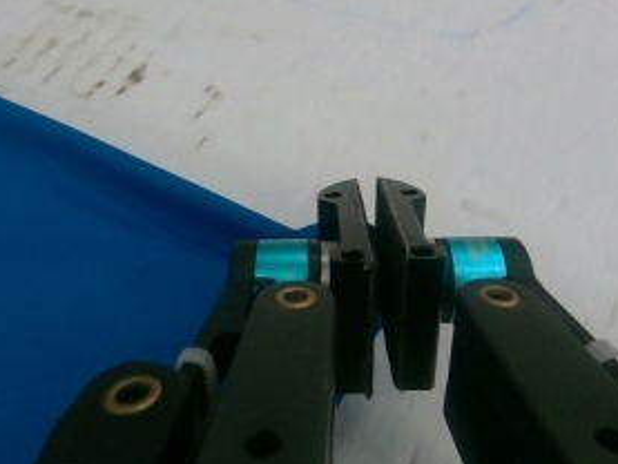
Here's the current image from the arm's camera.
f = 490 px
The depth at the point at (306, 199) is 142 mm.
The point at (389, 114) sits 155 mm from the camera.
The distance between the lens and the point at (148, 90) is 172 mm.
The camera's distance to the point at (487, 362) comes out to 64 mm.
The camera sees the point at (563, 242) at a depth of 127 mm.
